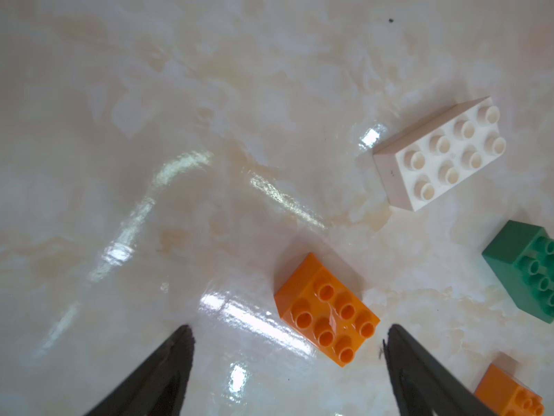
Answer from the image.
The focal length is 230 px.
> Could you estimate how far the spot at column 338, row 58 is from the camera?
117 mm
> Give me the depth of the spot at column 157, row 228.
115 mm
> quick check: the spot at column 186, row 339 or the spot at column 543, row 192 closer to cam?
the spot at column 186, row 339
